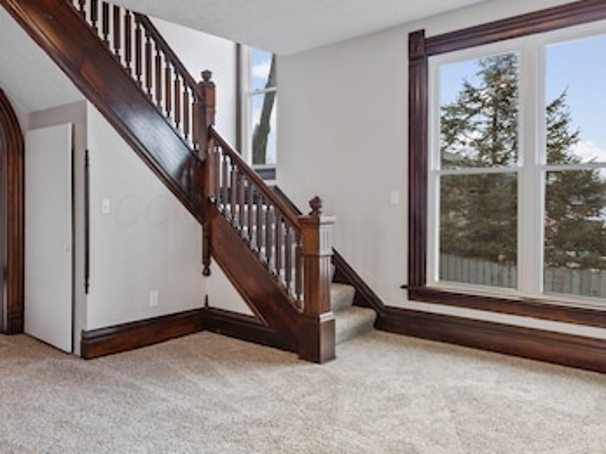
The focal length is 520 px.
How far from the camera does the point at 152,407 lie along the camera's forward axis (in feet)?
10.0

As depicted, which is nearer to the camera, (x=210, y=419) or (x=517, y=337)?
(x=210, y=419)

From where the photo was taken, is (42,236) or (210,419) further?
(42,236)

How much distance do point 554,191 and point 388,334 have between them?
6.03 feet

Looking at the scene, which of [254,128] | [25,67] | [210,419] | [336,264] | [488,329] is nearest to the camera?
[210,419]

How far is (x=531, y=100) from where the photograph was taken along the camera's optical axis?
173 inches

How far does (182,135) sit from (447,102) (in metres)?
2.40

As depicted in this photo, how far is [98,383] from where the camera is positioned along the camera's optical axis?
11.1ft

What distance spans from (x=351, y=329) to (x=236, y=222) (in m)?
1.39

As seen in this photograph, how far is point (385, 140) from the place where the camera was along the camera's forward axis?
507cm

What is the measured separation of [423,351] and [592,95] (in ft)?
7.63

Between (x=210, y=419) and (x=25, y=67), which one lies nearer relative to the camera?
(x=210, y=419)

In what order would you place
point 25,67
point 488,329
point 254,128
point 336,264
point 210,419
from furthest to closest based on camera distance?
point 254,128 > point 336,264 > point 488,329 > point 25,67 > point 210,419

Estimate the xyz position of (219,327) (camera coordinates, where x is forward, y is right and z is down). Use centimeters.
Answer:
(479, -80, 93)

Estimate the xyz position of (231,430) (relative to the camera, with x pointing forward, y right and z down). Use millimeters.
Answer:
(2804, -400, 1092)

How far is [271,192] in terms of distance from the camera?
4.33 meters

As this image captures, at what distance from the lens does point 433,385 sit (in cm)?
370

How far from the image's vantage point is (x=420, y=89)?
4.83 metres

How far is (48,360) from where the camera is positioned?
3.79 metres

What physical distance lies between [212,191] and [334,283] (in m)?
1.58

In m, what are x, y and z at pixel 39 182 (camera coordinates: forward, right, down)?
(4.25, -2.32, -0.39)

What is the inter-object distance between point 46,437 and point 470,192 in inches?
149

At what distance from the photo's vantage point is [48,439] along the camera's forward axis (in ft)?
8.42
